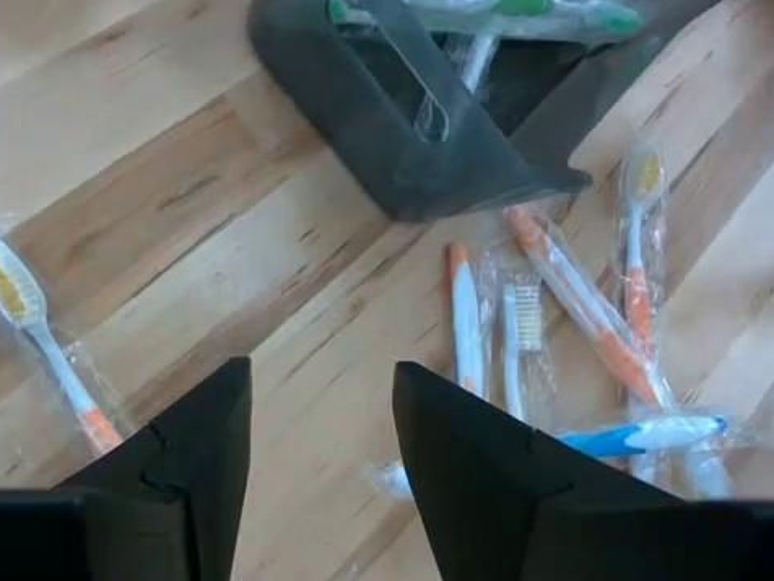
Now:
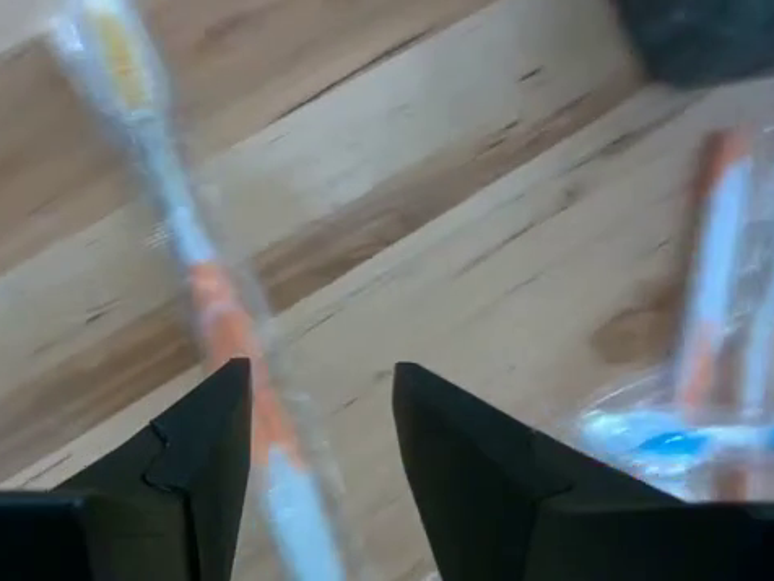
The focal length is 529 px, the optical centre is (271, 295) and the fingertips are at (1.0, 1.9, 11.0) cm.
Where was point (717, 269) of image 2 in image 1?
[468, 339]
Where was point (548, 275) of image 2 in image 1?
[353, 367]
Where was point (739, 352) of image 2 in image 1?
[503, 396]
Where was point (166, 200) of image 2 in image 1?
[55, 373]
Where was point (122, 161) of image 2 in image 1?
[18, 352]
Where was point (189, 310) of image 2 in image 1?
[82, 448]
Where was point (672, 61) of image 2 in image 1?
[404, 209]
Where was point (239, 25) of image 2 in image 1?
[95, 238]
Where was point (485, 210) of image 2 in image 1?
[296, 331]
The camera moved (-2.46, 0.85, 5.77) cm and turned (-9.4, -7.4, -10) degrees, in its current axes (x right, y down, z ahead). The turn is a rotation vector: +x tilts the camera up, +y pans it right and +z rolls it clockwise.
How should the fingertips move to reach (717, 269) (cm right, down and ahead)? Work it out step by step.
In image 1: (468, 339)
Lens distortion: small
Without the rotation = (468, 339) rotated by (9.4, 7.4, 10) degrees = (545, 294)
Disparity in x = 545 - 717 = -172 px
Pixels from centre = 545 - 271 = 274 px
Depth = (focal length · move right - pixels from centre · move ahead) / disparity = (529 · (-2.46) - 274 · 5.77) / (-172) = (-1301.34 - 1580.98) / (-172) = -2882.32 / (-172) = 16.8 cm
Right of the camera ≈ 14.4 cm
Down from the camera ≈ -0.8 cm
Offset = (right, down, depth) - fingertips = (14.4, -0.8, 16.8) - (1.0, 1.9, 11.0) = (13.4, -2.7, 5.8) cm
If I closed now, would that point be between the fingertips? no
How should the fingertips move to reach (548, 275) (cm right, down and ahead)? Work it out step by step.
In image 1: (353, 367)
Lens distortion: small
Without the rotation = (353, 367) rotated by (9.4, 7.4, 10) degrees = (417, 300)
Disparity in x = 417 - 548 = -131 px
Pixels from centre = 417 - 271 = 146 px
Depth = (focal length · move right - pixels from centre · move ahead) / disparity = (529 · (-2.46) - 146 · 5.77) / (-131) = (-1301.34 - 842.42) / (-131) = -2143.76 / (-131) = 16.4 cm
Right of the camera = (x - centre x) · depth / focal length = (548 - 271) · 16.4 / 529 = 8.6 cm
Down from the camera = (y - centre y) · depth / focal length = (275 - 295) · 16.4 / 529 = -0.6 cm
Offset = (right, down, depth) - fingertips = (8.6, -0.6, 16.4) - (1.0, 1.9, 11.0) = (7.6, -2.5, 5.4) cm
If I closed now, would that point be between the fingertips? no
